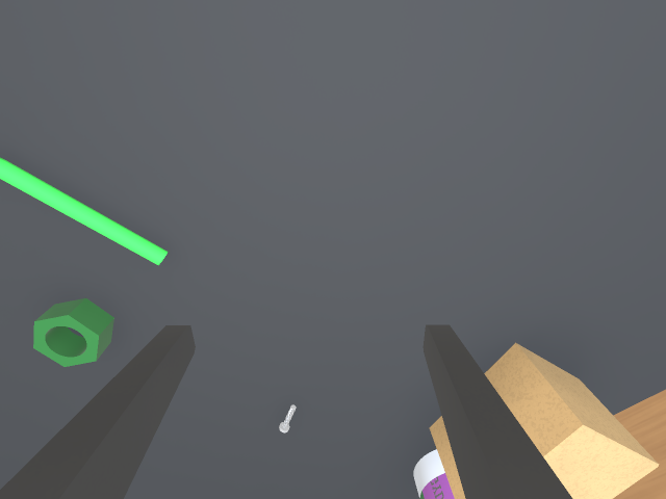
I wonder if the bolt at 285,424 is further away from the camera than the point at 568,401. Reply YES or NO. YES
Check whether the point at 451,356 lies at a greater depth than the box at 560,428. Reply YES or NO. NO
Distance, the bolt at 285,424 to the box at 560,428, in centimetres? approx. 13.3 centimetres
